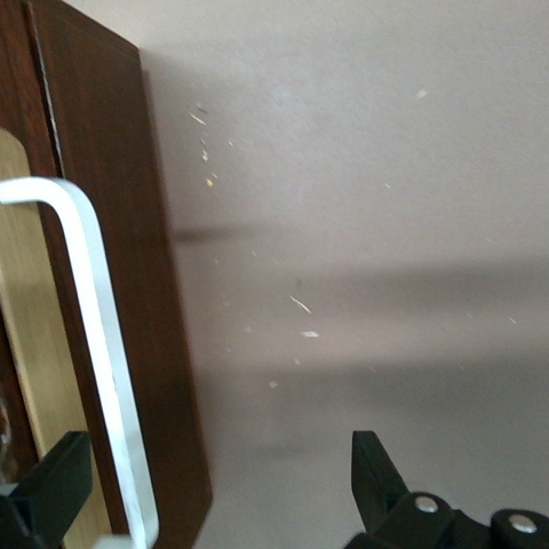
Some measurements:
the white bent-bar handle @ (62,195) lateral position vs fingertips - left: 6cm
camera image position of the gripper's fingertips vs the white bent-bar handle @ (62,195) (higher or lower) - lower
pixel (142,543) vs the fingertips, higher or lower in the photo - lower
